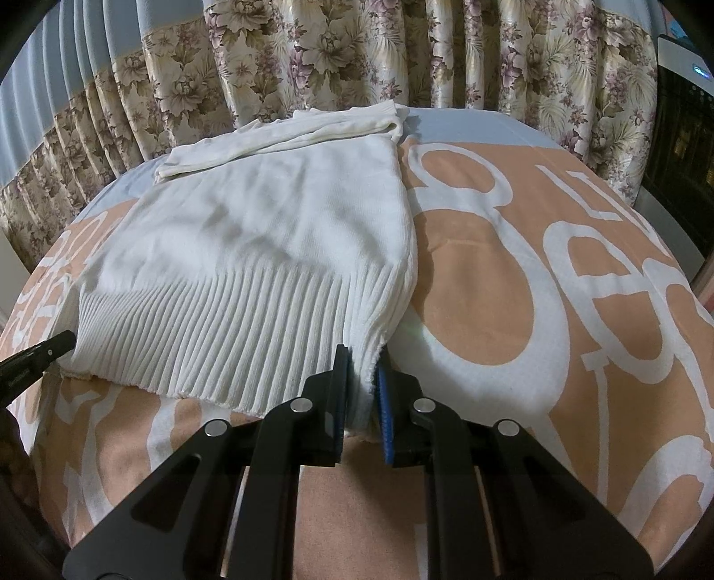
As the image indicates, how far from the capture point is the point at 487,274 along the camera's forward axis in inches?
5.88

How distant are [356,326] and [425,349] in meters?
0.034

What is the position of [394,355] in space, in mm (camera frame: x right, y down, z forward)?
(17, 32, 124)

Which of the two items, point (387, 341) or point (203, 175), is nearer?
point (387, 341)

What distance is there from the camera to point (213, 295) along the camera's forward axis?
154mm

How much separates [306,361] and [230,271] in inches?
3.26

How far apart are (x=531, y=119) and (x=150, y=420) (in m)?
0.934

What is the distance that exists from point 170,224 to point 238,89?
1.985 feet

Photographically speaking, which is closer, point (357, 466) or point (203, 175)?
point (357, 466)

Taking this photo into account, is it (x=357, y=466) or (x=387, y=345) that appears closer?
(x=357, y=466)

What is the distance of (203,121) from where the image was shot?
25.41 inches

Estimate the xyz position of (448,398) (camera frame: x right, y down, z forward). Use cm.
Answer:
(3.9, 4.8, 10.6)

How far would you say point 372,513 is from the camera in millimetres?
77

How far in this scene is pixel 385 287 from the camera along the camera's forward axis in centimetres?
14.2

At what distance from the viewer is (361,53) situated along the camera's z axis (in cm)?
53.5

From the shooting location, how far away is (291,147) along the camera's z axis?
1.102 feet

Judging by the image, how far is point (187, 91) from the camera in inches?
21.39
